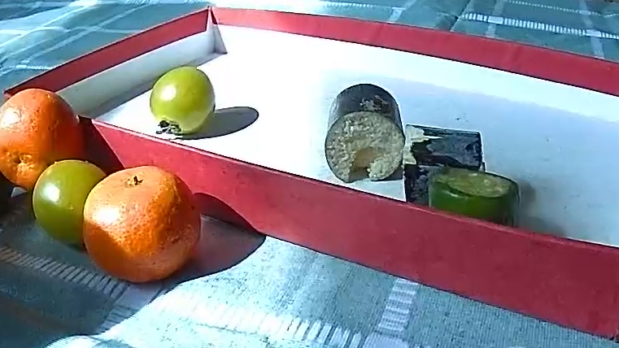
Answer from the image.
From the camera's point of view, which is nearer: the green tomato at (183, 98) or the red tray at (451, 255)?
The red tray

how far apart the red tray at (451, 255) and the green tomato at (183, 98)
6.6 inches

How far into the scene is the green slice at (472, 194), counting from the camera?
7.7 inches

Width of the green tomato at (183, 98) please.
1.3 inches

